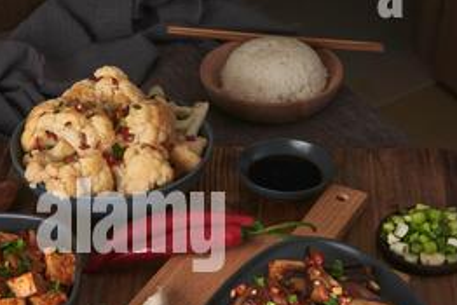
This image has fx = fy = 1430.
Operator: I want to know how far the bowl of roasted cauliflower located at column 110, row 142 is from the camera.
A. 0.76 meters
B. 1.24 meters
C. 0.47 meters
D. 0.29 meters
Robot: B
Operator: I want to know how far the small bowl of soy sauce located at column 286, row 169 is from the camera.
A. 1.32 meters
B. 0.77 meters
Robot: A
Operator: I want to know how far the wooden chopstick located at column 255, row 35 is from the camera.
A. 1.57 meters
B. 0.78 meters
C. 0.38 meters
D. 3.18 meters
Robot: A
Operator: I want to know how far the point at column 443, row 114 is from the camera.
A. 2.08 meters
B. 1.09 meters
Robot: A
